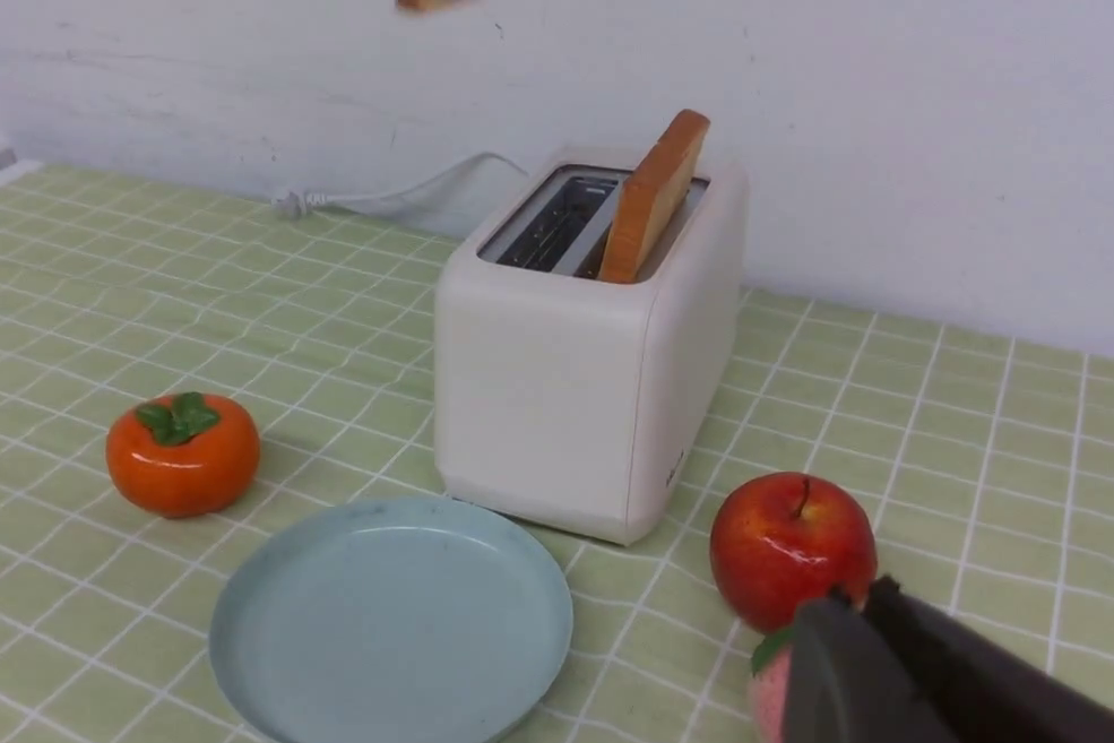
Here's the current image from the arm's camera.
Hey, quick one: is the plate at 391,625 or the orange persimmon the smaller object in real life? the orange persimmon
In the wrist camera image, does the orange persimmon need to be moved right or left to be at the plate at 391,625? right
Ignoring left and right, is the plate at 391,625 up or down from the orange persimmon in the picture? down
